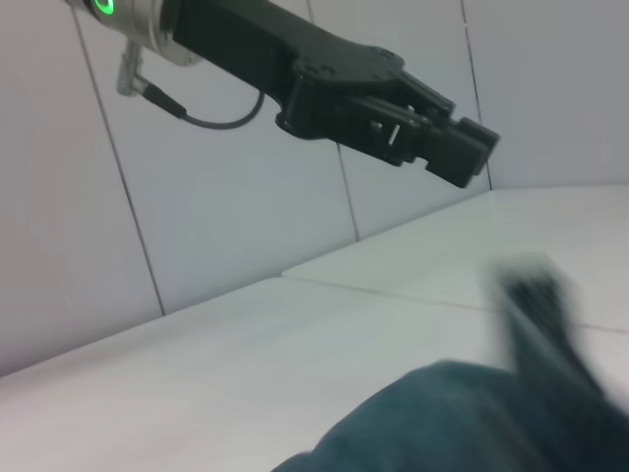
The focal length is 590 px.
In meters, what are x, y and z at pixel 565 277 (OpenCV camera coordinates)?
(0.274, 0.045, 0.671)

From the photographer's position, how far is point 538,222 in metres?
0.951

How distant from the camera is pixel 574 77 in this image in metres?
1.065

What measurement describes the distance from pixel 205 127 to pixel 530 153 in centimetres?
64.5

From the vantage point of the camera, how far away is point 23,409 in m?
0.633

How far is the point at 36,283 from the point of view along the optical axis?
30.01 inches

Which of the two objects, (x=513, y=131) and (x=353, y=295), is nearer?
(x=353, y=295)

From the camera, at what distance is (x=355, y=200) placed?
1.039 meters

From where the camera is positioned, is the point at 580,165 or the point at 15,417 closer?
the point at 15,417

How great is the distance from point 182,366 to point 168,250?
0.790 feet

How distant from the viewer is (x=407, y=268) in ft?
2.777

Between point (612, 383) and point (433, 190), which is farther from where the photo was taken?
point (433, 190)

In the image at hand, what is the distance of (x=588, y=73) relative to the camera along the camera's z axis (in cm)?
104.8

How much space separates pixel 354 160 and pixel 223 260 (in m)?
0.292

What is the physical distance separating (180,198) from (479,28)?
0.675 m

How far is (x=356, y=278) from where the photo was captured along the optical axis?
2.791 feet

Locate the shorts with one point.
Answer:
(442, 424)

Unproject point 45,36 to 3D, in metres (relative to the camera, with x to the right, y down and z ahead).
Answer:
(-0.339, -0.248, 0.740)
